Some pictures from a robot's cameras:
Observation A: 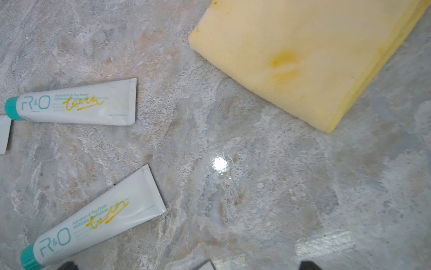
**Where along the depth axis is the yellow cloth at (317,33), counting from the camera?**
around 20.3 cm

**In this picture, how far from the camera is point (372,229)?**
around 19.2 cm

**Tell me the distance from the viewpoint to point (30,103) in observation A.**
around 23.9 cm

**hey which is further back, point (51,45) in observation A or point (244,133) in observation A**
point (51,45) in observation A

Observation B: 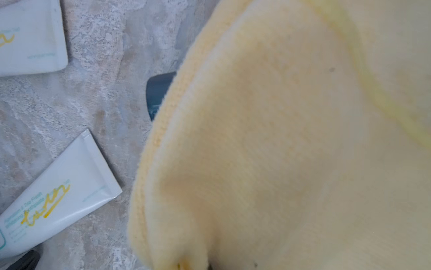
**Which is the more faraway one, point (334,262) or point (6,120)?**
point (6,120)

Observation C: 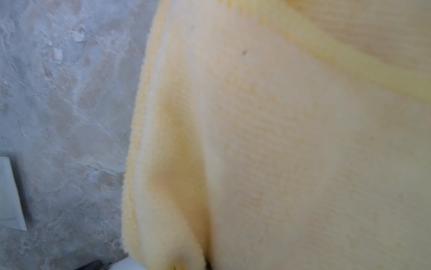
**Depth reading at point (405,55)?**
around 7.7 cm

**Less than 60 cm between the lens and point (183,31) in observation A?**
yes

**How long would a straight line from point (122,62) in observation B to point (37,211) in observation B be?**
around 11.9 cm

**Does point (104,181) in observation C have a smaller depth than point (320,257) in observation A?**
yes

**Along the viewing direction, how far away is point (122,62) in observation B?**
around 14.8 cm

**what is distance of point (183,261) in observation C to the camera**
around 7.5 cm

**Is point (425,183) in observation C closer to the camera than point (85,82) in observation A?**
yes

